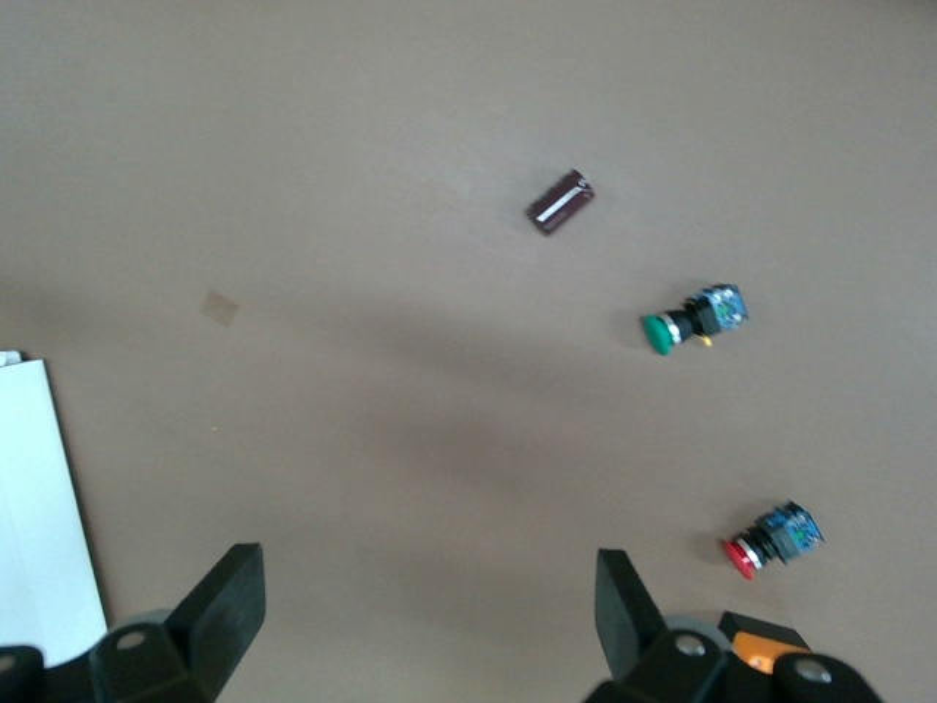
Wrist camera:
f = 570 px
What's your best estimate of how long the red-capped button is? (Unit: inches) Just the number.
3.2
